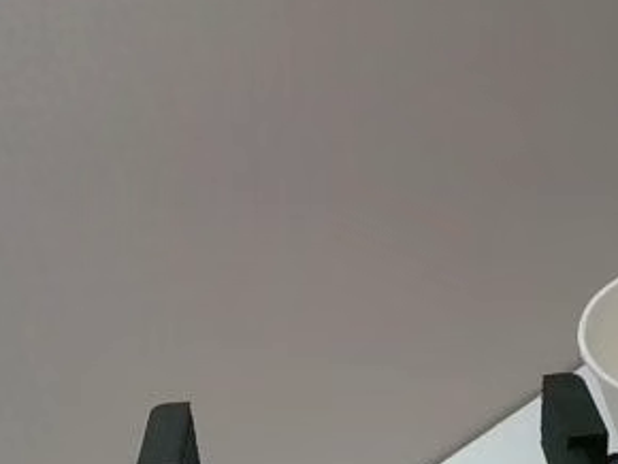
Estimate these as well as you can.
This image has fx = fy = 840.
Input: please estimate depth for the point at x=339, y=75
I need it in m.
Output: Approx. 0.348 metres.
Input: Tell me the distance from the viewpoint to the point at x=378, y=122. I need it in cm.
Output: Approx. 36.1 centimetres.
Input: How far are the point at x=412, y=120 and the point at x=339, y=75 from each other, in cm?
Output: Approx. 4.2 centimetres.
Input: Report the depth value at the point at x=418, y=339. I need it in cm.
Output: Approx. 39.0 centimetres.
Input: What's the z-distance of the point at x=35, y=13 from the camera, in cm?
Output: Approx. 29.2 centimetres.
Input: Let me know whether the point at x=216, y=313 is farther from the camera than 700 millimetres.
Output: No.
